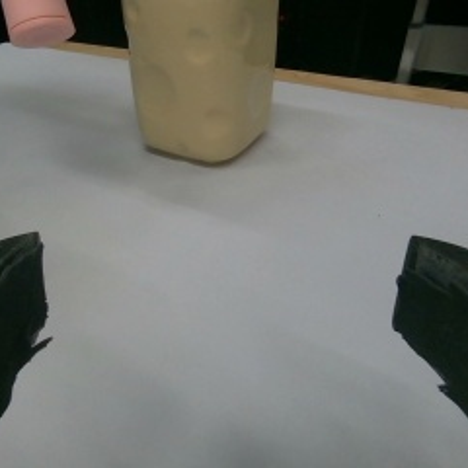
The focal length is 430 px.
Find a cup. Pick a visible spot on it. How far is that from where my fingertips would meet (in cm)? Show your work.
Where the fingertips would meet: at (210, 258), depth ≈ 11.2 cm
Cup: at (199, 78), depth ≈ 25.7 cm
Forward = object depth - fingertip depth = 25.7 - 11.2 = 14.5 cm
Right of the fingertips ≈ 0.5 cm
Down from the fingertips ≈ -10.0 cm
Total distance = sqrt(forward^2 + right^2 + down^2) = sqrt(14.5^2 + 0.5^2 + (-10.0)^2) = 17.6 cm
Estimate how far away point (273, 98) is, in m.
0.39
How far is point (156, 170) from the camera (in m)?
0.30
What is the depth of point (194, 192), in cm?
27.6
